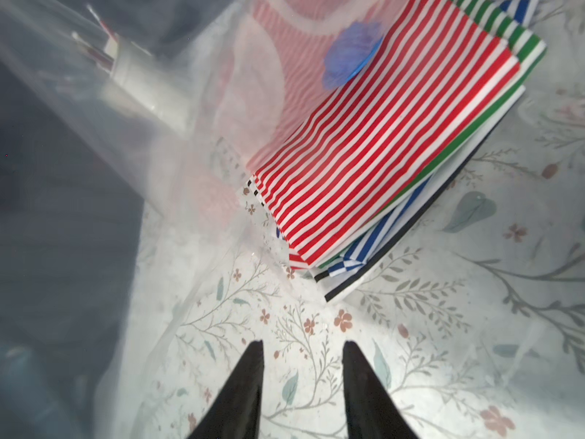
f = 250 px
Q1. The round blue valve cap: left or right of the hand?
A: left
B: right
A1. B

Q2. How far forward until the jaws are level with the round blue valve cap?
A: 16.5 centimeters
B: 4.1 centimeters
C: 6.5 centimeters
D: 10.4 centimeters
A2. A

